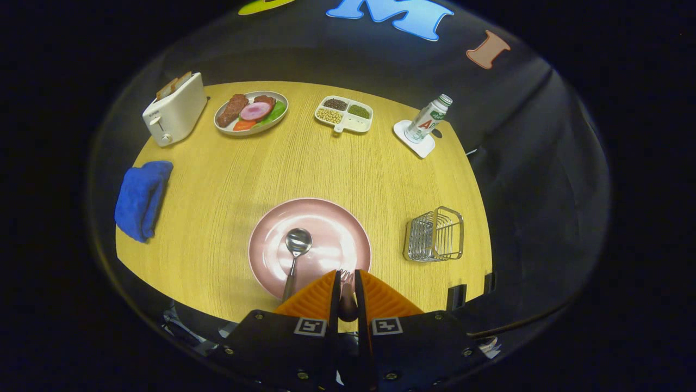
Question: Does the coaster near (422, 149) appear closer to the camera than the metal spoon near (297, 247) in this picture?
A) No
B) Yes
Answer: A) No

Question: How far is the spot at (346, 84) from where the picture was taken?
A) 91 cm
B) 27 cm
C) 49 cm
Answer: C) 49 cm

Question: How far into the scene is the food plate near (251, 112), counting from the camera?
A) 59 cm
B) 31 cm
Answer: B) 31 cm

